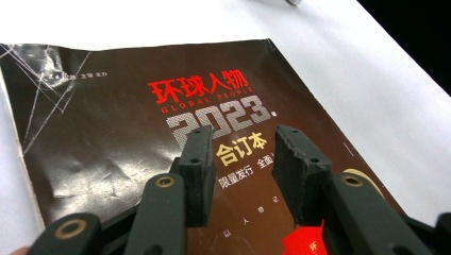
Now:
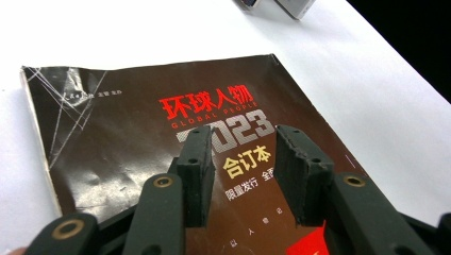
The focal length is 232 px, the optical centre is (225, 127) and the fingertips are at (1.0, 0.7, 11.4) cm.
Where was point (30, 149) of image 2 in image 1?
[3, 134]
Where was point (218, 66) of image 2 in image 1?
[211, 50]
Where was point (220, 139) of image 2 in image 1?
[213, 125]
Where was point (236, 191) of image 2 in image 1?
[230, 179]
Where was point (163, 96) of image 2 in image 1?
[152, 79]
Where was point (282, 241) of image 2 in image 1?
[278, 231]
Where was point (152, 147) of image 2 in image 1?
[140, 132]
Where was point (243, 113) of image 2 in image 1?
[237, 98]
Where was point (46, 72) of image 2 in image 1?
[20, 50]
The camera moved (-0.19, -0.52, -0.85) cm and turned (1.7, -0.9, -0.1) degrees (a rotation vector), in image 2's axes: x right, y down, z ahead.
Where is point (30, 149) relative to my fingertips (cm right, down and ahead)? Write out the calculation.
Match in image 1: (3, 134)
Lens distortion: small
With the camera's turn undone = (3, 134) rotated by (-1.7, 0.9, 0.1) degrees = (10, 140)
Disparity in x = 10 − 30 = -20 px
Pixels from centre = 10 − 225 = -215 px
Depth = (focal length × move right − pixels from centre × move ahead) ÷ disparity = (232 × (-0.19) − (-215) × (-0.85)) ÷ (-20) = (-44.08 − 182.75) ÷ (-20) = -226.83 ÷ (-20) = 11.3 cm
Right of the camera = (x − centre x) × depth ÷ focal length = (30 − 225) × 11.3 ÷ 232 = -9.5 cm
Down from the camera = (y − centre y) × depth ÷ focal length = (149 − 127) × 11.3 ÷ 232 = 1.1 cm
From the fingertips = (right, down, depth) − fingertips = (-9.5, 1.1, 11.3) − (1.0, 0.7, 11.4) = (-10.5, 0.4, -0.1) cm
Is that point where the fingertips would close? no
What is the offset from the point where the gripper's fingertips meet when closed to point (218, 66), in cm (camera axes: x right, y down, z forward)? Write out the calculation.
Match in image 1: (211, 50)
Lens distortion: small
With the camera's turn undone = (211, 50) rotated by (-1.7, 0.9, 0.1) degrees = (215, 58)
Disparity in y = 58 − 66 = -8 px, too small to triangulate
Depth ≈ 19.9 cm
Right of the camera = (x − centre x) × depth ÷ focal length = (218 − 225) × 19.9 ÷ 232 = -0.6 cm
Down from the camera = (y − centre y) × depth ÷ focal length = (66 − 127) × 19.9 ÷ 232 = -5.2 cm
From the fingertips = (right, down, depth) − fingertips = (-0.6, -5.2, 19.9) − (1.0, 0.7, 11.4) = (-1.6, -5.9, 8.5) cm
Is that point where the fingertips would close? no
